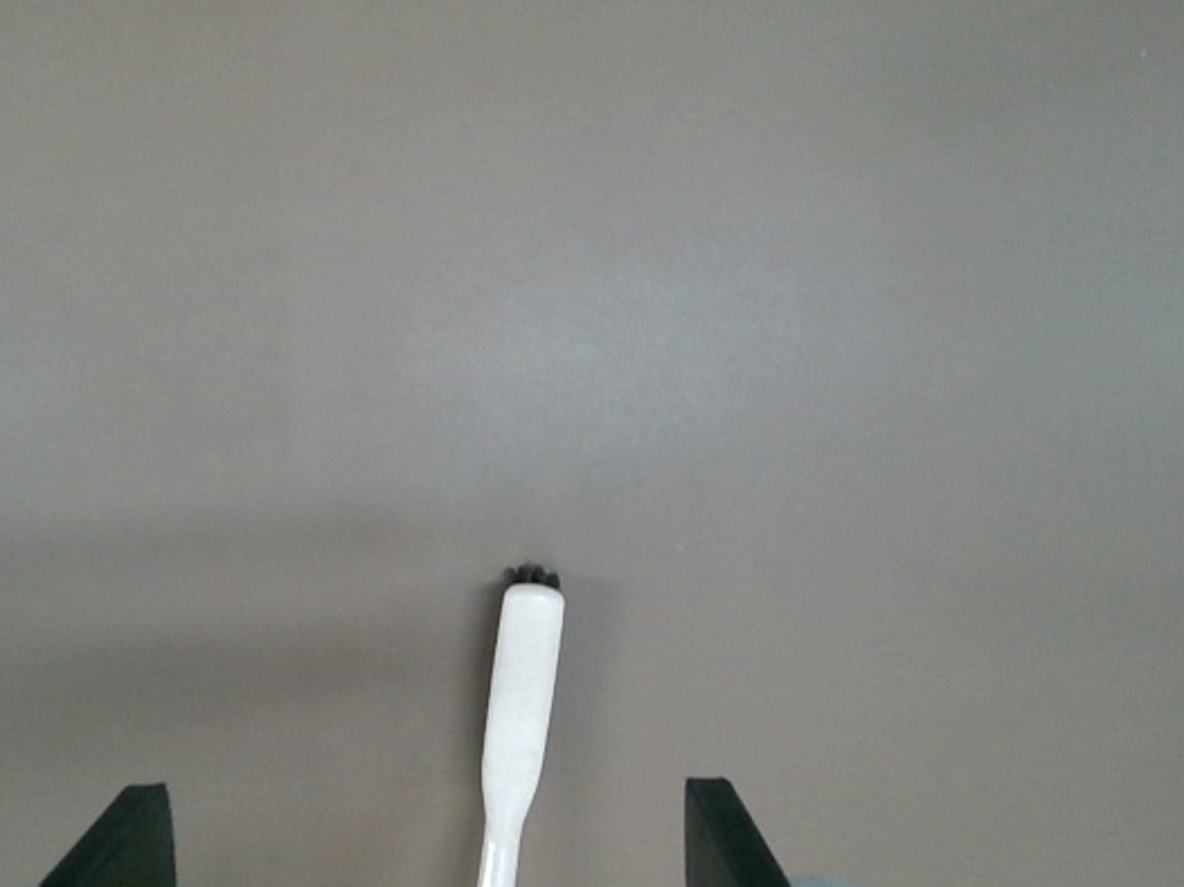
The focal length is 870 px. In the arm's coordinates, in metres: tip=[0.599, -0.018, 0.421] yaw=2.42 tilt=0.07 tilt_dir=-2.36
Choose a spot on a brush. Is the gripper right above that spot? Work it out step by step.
Brush: pixel (530, 633)
Spot straight below the gripper: (462, 539)
Gap right in the picture ≈ 0.041 m
Gap up in the picture ≈ -0.053 m
Picture right, in the arm's axes = (cos(yaw), sin(yaw)) = (cos(2.42), sin(2.42)) = (-0.751, 0.661)
Picture up, in the arm's axes = (-sin(yaw), cos(yaw)) = (-0.661, -0.751)
Move = gap right × picture right + gap up × picture up = 0.041 × (-0.751, 0.661) + (-0.053) × (-0.661, -0.751) = (0.004, 0.067) m
New position = tip + move = (0.599, -0.018) + (0.004, 0.067) = (0.603, 0.049) m
Distance to move = √(0.004² + 0.067²) = 0.067 m
Lined up (within 0.02 m)? 0.067 ≥ 0.02, so no
